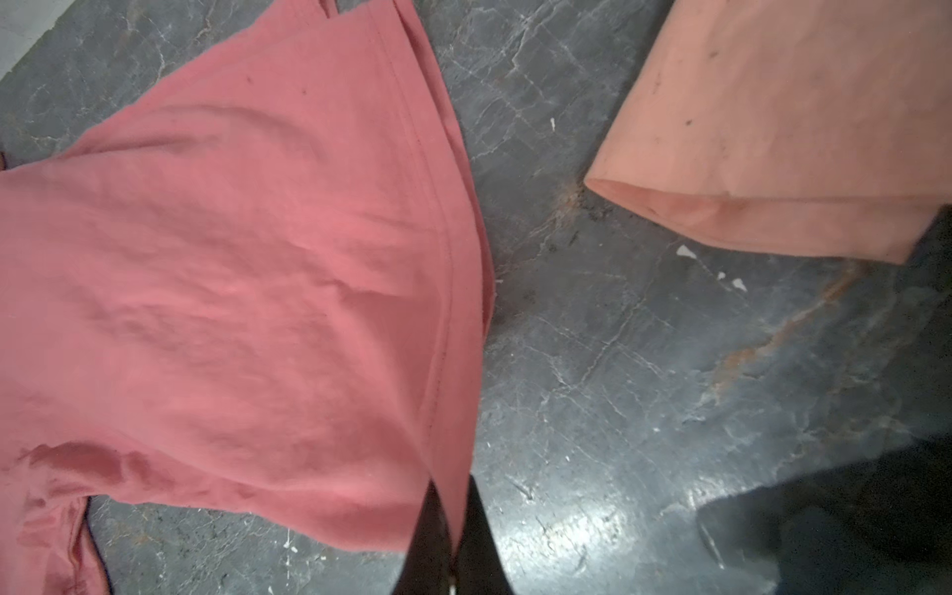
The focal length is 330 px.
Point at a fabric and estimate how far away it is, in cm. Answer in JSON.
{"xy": [246, 269], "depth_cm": 20.1}
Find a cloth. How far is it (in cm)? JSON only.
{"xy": [778, 143], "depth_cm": 11.4}
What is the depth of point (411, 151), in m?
0.18
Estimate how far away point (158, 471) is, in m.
0.22
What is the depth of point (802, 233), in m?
0.13
